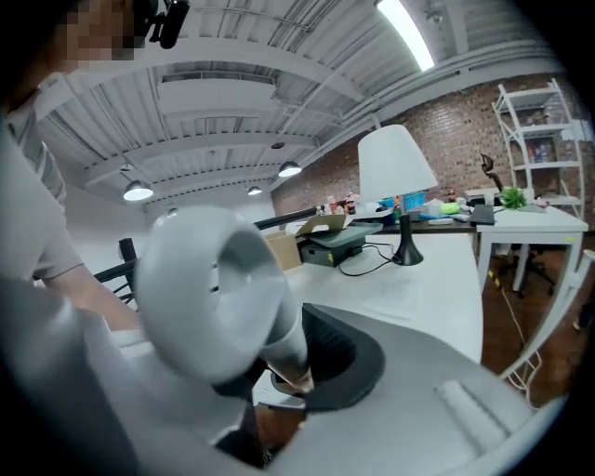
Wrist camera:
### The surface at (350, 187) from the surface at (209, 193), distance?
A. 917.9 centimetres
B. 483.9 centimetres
B. 483.9 centimetres

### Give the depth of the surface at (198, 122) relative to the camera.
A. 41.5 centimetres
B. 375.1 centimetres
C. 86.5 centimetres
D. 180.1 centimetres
D. 180.1 centimetres

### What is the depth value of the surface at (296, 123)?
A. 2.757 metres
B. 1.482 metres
A. 2.757 metres

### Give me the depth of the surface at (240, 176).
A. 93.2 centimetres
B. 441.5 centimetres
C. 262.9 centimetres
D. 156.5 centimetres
B. 441.5 centimetres

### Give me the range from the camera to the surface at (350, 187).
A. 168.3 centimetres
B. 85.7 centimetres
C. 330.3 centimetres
C. 330.3 centimetres

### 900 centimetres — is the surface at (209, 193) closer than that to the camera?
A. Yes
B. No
A. Yes

